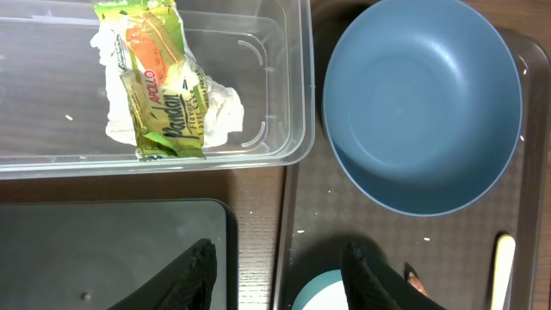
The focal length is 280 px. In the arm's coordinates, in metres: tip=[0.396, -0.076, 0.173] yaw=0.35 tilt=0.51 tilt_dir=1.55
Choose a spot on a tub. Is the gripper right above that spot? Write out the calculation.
Tub: at (296, 129)
Spot straight below the gripper: (239, 192)
Error right in the image ≈ 0.029 m
Error up in the image ≈ 0.051 m
Image right, in the arm's axes = (cos(yaw), sin(yaw)) = (cos(0.35), sin(0.35)) = (0.939, 0.343)
Image up, in the arm's axes = (-sin(yaw), cos(yaw)) = (-0.343, 0.939)
Move = error right * image right + error up * image up = 0.029 * (0.939, 0.343) + 0.051 * (-0.343, 0.939) = (0.010, 0.058) m
Target = tip + move = (0.396, -0.076) + (0.010, 0.058) = (0.406, -0.018) m
Distance to move = sqrt(0.010^2 + 0.058^2) = 0.059 m
Lined up (within 0.02 m)? 0.059 >= 0.02, so no
